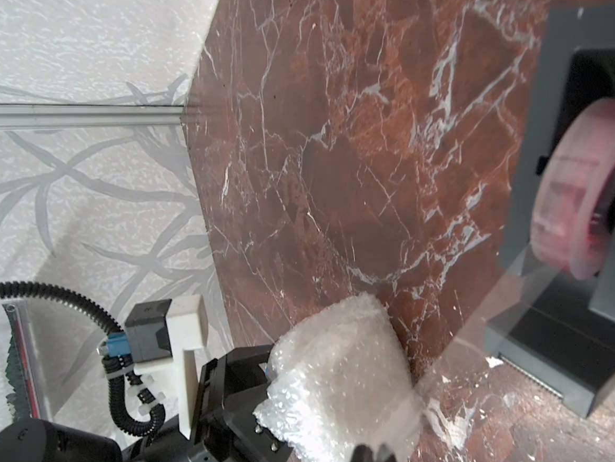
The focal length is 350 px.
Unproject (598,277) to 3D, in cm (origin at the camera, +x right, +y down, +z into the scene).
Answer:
(8.8, 1.3, 9.3)

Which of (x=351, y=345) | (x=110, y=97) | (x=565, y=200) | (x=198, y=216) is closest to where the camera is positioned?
(x=565, y=200)

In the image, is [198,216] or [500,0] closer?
[500,0]

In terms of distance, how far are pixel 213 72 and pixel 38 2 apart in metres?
0.206

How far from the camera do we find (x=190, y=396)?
273mm

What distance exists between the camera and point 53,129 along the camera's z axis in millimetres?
801

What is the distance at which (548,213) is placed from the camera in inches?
3.62

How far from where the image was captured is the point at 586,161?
0.274 ft

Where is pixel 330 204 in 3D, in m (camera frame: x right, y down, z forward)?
(0.024, -0.022, 0.335)

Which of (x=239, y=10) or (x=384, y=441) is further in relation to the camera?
(x=239, y=10)

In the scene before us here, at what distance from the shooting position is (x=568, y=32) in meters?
0.093

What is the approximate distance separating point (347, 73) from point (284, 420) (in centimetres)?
23.4

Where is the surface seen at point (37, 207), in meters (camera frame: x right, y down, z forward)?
(-0.499, -0.037, 0.778)

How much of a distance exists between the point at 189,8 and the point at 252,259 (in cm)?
34.9

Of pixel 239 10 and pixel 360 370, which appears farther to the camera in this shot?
pixel 239 10

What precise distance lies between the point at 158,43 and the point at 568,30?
2.194 feet

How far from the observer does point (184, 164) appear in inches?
35.04

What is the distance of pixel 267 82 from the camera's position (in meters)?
0.410

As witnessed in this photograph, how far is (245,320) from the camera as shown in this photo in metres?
0.680

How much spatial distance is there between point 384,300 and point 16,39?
62.7cm

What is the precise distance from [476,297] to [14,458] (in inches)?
11.58

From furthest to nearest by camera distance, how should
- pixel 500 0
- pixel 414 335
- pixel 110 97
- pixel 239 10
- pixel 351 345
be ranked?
pixel 110 97 → pixel 239 10 → pixel 414 335 → pixel 351 345 → pixel 500 0

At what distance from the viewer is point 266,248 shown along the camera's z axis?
1.669ft
